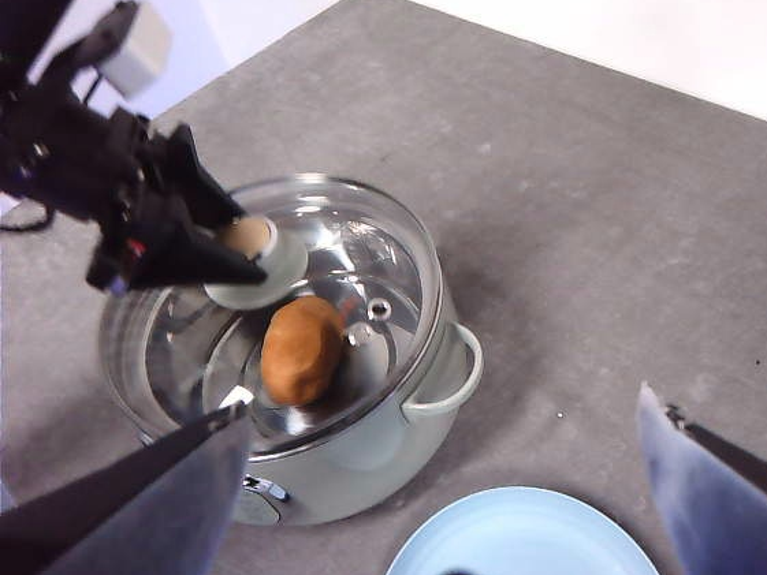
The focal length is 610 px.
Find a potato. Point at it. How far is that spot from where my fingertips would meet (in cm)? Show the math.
Where the fingertips would meet: pixel (447, 414), depth ≈ 13.4 cm
Potato: pixel (301, 350), depth ≈ 45.8 cm
Forward = object depth - fingertip depth = 45.8 - 13.4 = 32.4 cm
Right of the fingertips ≈ -10.9 cm
Down from the fingertips ≈ 1.5 cm
Distance = √(forward² + right² + down²) = √(32.4² + (-10.9)² + 1.5²) = 34.2 cm
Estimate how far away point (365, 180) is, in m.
0.71
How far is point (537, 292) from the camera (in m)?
0.58
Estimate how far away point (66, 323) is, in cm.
64.1
